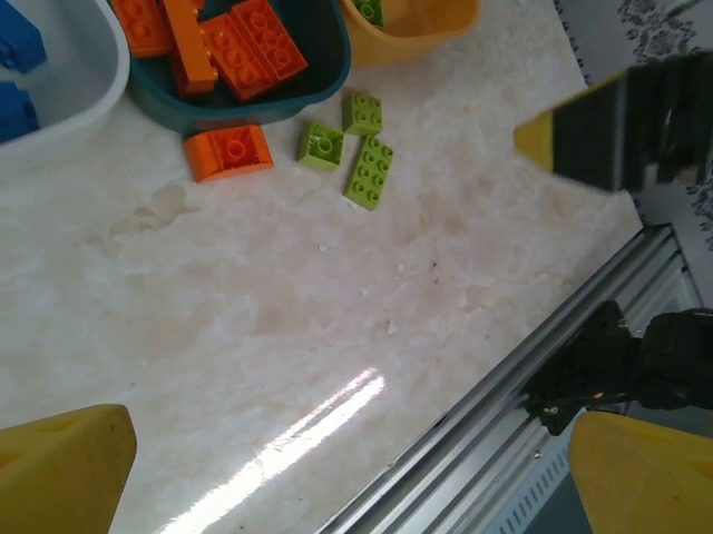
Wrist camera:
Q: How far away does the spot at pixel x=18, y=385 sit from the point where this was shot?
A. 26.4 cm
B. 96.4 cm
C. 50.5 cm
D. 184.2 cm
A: A
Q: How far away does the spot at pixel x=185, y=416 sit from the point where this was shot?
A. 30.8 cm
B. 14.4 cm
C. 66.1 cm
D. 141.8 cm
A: A
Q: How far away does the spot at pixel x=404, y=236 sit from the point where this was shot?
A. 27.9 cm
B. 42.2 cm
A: B
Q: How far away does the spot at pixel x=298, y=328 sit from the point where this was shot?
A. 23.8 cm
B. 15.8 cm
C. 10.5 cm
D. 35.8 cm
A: D
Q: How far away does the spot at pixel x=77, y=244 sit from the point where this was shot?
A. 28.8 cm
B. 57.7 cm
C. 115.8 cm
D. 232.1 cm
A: A
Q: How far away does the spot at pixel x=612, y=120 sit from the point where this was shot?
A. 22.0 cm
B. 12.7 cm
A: A
